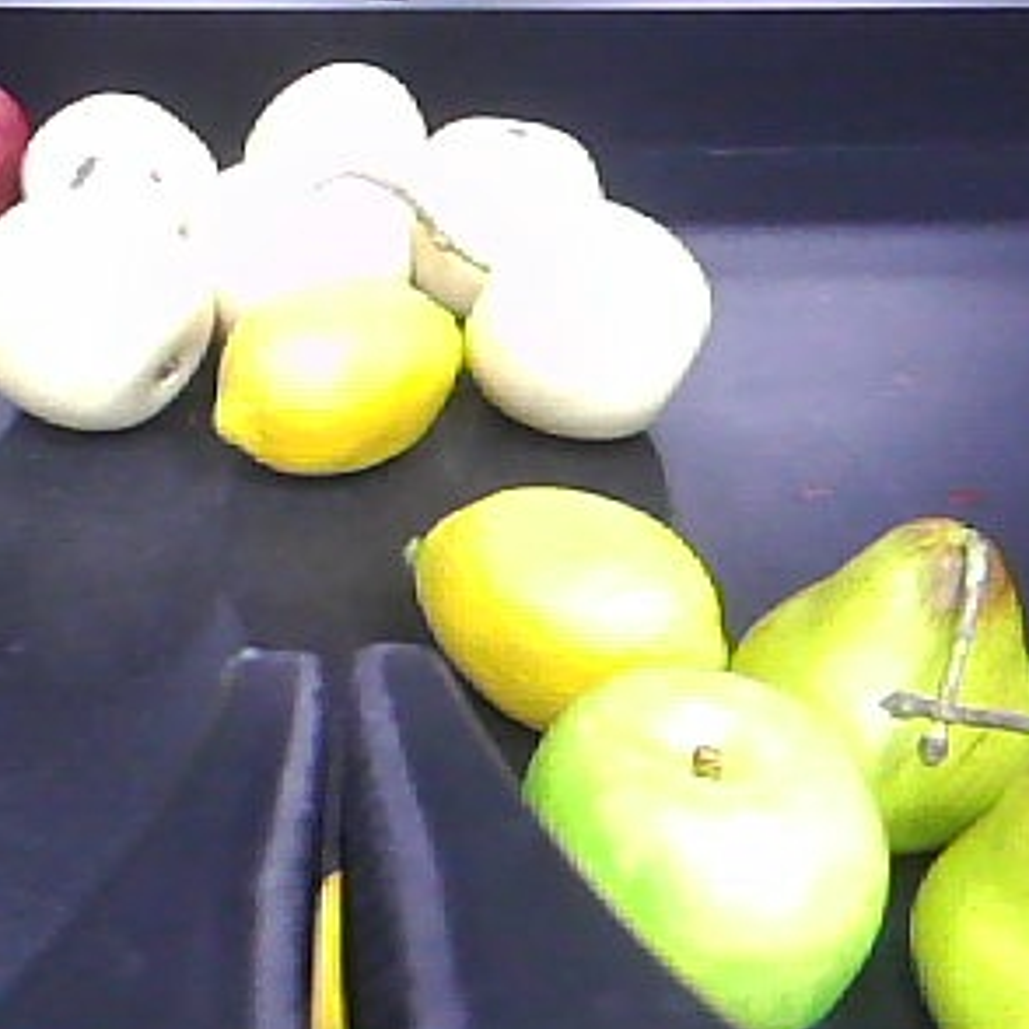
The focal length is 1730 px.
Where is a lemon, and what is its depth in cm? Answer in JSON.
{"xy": [554, 586], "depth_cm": 45.5}
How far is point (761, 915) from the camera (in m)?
0.357
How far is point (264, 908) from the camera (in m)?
0.084
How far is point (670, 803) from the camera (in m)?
0.370
